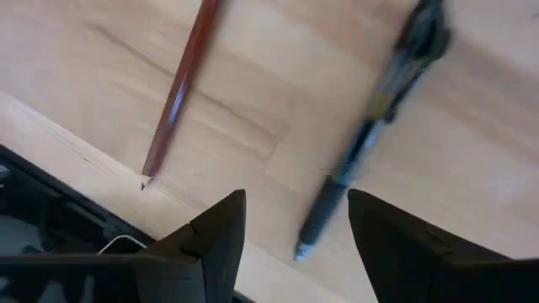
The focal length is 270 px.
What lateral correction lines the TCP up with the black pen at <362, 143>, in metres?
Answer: Right by 0.029 metres
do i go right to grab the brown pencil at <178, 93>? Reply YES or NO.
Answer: NO
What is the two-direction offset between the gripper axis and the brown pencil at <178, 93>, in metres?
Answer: Left by 0.054 metres; up by 0.037 metres
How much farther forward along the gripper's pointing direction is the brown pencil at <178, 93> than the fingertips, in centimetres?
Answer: 3.5 centimetres
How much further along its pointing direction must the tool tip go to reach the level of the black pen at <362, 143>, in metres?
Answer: 0.016 metres
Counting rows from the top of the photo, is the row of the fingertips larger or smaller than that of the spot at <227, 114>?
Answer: Larger
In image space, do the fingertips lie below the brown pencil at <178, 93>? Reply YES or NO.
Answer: YES
